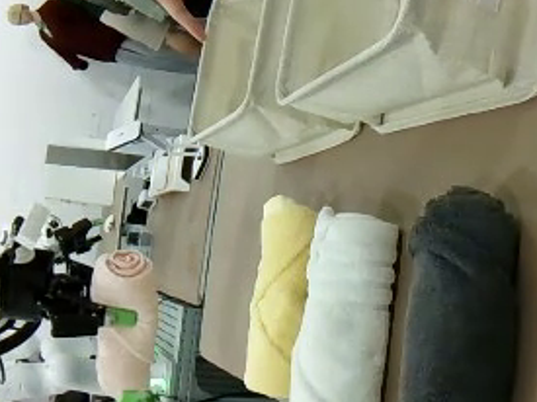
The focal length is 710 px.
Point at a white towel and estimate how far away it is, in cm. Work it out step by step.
Location: (344, 332)
Edge pixels: (303, 319), (388, 331)
Apparent size = √((388 - 303)² + (331 - 319)²) = 86 px
Actual size ≈ 7.8 cm
Distance from the camera = focal length · actual size / apparent size = 710 · 7.8 / 86 = 64.4 cm
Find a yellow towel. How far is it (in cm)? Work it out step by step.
Location: (288, 221)
Edge pixels: (265, 393), (292, 201)
Apparent size = √((292 - 265)² + (393 - 201)²) = 194 px
Actual size ≈ 21.7 cm
Distance from the camera = focal length · actual size / apparent size = 710 · 21.7 / 194 = 79.4 cm
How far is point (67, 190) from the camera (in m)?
4.858
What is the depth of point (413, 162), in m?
0.679
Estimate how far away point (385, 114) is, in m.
0.688
